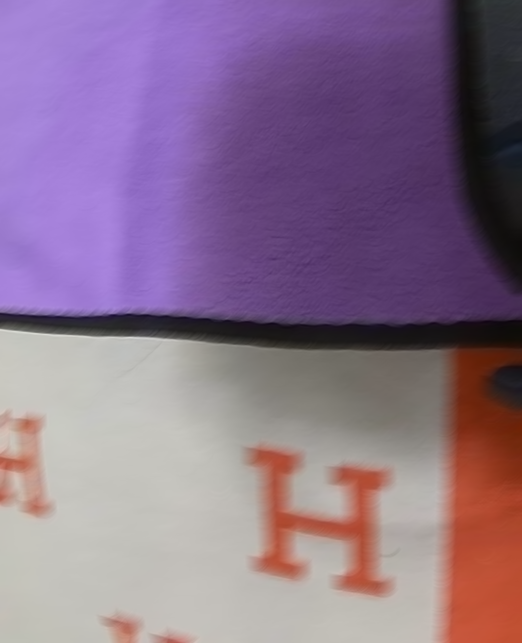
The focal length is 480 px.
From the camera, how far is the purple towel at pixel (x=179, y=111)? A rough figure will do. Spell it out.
Seven inches.
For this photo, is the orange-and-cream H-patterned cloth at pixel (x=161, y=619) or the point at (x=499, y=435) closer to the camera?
The point at (x=499, y=435).
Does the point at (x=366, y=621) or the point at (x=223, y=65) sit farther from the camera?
The point at (x=223, y=65).
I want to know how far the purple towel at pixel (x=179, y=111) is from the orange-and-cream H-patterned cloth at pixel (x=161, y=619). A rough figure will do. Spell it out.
Eight inches.
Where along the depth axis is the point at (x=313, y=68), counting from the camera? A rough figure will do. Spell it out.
Six inches.
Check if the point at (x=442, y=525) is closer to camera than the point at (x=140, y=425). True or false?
True.
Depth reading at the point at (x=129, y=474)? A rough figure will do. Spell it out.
Seven inches.
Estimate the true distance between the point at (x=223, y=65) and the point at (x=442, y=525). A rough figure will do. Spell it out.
Seven inches.
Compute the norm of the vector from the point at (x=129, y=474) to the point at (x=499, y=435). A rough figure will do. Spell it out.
Five inches.
